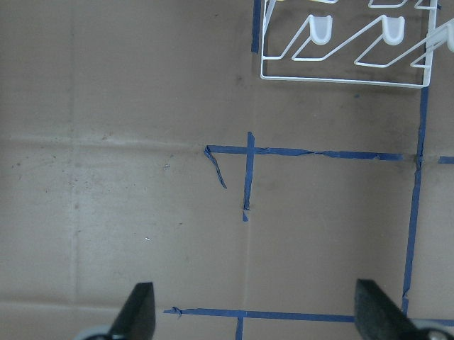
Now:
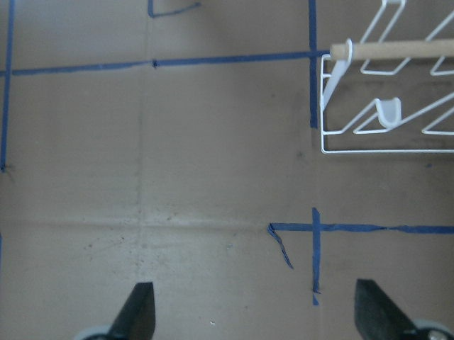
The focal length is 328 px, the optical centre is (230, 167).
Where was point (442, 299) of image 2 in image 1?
[355, 216]
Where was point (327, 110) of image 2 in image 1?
[269, 35]
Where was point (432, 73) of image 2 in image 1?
[369, 5]
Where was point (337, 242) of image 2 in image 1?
[268, 165]
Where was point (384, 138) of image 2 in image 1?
[320, 67]
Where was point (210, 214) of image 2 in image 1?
[147, 135]
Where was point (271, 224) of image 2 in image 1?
[207, 147]
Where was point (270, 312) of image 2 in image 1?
[203, 228]
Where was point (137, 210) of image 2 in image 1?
[70, 128]
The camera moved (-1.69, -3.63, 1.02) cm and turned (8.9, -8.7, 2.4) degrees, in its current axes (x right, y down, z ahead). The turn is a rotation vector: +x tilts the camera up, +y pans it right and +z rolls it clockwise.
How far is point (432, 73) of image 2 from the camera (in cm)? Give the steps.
In image 1: (369, 5)
Lens distortion: small
Without the rotation = (369, 5) rotated by (-8.9, 8.7, -2.4) degrees = (414, 48)
Shift in y = 48 - 73 = -25 px
Pixels from centre = 48 - 167 = -119 px
Depth = (focal length * move down - pixels from centre * move ahead) / shift = (328 * (-3.63) - (-119) * 1.02) / (-25) = (-1190.64 - (-121.38)) / (-25) = -1069.26 / (-25) = 42.8 cm
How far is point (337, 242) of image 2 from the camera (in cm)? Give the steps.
In image 1: (268, 165)
Lens distortion: small
Without the rotation = (268, 165) rotated by (-8.9, 8.7, -2.4) degrees = (322, 214)
Shift in y = 214 - 242 = -28 px
Pixels from centre = 214 - 167 = 47 px
Depth = (focal length * move down - pixels from centre * move ahead) / shift = (328 * (-3.63) - 47 * 1.02) / (-28) = (-1190.64 - 47.94) / (-28) = -1238.58 / (-28) = 44.2 cm
